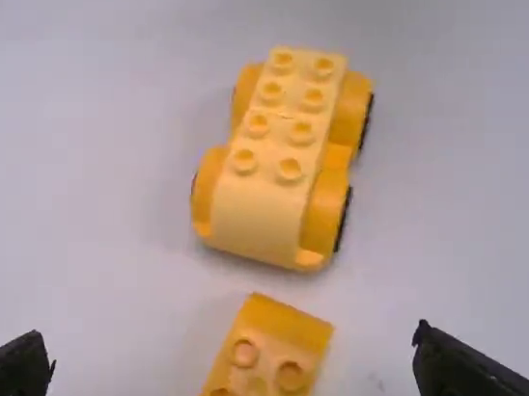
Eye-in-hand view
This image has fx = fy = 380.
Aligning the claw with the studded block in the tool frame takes 0.9 centimeters right and 2.8 centimeters down.
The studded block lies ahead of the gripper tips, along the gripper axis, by 1.5 centimeters.
